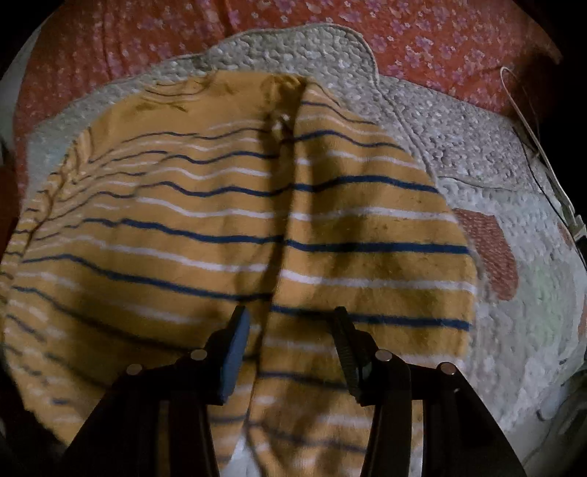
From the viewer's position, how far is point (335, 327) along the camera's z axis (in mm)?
103

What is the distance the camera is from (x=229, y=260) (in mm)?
146

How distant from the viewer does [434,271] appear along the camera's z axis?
0.358 ft

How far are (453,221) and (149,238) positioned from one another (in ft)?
0.683

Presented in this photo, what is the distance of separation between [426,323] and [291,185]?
127mm

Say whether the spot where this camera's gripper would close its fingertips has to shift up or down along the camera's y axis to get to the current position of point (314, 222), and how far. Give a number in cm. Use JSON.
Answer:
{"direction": "up", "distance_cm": 5.3}

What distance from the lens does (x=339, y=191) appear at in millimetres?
140

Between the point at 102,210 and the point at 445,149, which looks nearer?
the point at 102,210

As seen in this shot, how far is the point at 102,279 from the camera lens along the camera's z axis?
112 millimetres

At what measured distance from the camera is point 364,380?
7.0cm

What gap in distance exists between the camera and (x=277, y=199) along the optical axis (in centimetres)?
16.0

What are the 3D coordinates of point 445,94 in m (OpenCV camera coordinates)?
(0.308, -0.307, 0.286)

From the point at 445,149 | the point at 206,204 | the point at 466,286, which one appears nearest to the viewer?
the point at 466,286

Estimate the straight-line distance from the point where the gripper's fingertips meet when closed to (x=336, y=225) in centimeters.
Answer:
5.7

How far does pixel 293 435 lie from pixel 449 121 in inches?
15.98

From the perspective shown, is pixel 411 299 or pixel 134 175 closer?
pixel 411 299

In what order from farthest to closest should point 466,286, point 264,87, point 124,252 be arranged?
1. point 264,87
2. point 124,252
3. point 466,286

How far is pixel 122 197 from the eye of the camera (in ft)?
0.471

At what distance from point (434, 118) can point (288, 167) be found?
243 millimetres

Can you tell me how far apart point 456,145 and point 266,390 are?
319 millimetres

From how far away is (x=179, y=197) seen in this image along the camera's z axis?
0.154 m

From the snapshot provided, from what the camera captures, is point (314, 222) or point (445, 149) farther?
point (445, 149)

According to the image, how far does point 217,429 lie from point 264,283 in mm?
92

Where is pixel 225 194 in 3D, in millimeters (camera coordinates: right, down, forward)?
(-51, -42, 165)

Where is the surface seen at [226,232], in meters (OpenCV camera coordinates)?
(-0.046, -0.011, 0.153)

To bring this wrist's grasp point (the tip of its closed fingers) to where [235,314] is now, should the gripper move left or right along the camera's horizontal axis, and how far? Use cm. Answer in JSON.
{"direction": "left", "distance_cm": 2.8}

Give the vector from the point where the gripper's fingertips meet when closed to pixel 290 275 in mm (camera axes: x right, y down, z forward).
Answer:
(-2, -20, 0)
